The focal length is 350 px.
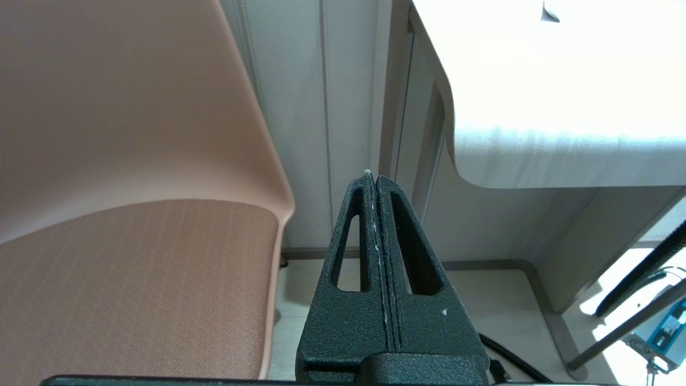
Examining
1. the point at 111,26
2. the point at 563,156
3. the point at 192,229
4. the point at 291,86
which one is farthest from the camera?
the point at 291,86

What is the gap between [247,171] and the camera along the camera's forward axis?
0.545 m

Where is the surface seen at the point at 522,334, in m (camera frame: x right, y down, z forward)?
(0.449, 0.340, 0.875)

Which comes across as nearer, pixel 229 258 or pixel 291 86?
pixel 229 258

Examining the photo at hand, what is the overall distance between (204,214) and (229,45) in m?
0.246

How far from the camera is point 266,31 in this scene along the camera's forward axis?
0.543 m

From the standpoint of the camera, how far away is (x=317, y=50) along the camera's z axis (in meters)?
0.562

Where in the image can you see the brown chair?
(134, 242)

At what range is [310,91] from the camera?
61.9cm

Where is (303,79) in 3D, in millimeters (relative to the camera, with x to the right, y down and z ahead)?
(-69, -206, 600)

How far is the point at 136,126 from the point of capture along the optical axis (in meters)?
0.487

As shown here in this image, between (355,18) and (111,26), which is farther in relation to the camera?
(355,18)

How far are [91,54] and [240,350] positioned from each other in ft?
1.288

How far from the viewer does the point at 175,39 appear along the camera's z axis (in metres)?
0.405

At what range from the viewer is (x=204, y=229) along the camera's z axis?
0.512m

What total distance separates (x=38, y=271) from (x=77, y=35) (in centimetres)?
31.7

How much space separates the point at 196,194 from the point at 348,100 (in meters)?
0.308

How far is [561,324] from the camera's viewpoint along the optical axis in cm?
88.6
